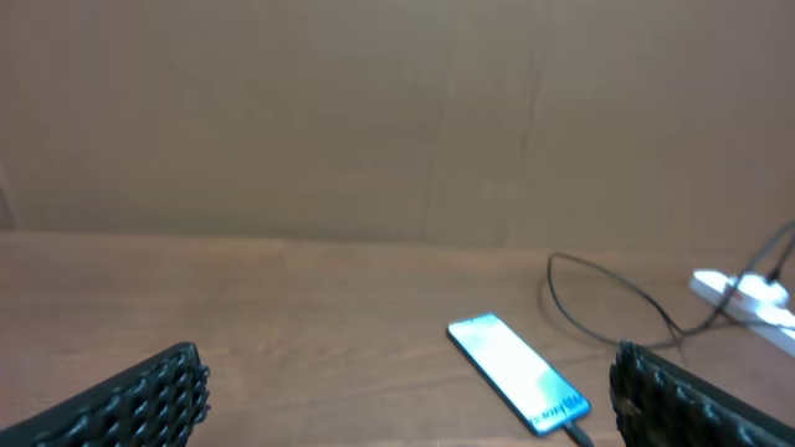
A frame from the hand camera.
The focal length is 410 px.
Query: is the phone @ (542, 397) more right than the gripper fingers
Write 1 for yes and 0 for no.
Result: 1
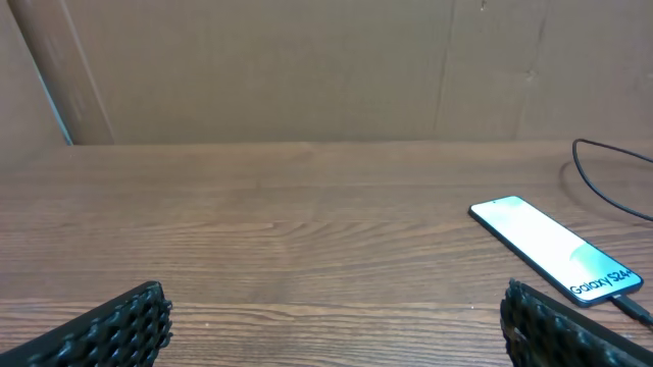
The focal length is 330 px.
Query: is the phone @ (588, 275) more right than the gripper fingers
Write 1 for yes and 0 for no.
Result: 1
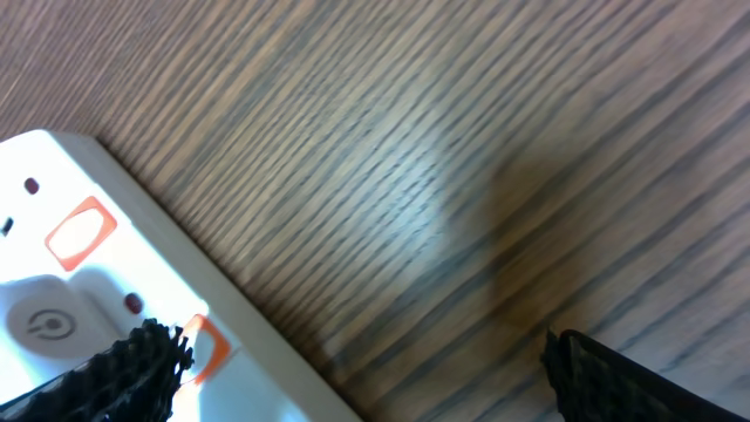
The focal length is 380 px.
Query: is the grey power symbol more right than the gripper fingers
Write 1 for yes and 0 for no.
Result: 0
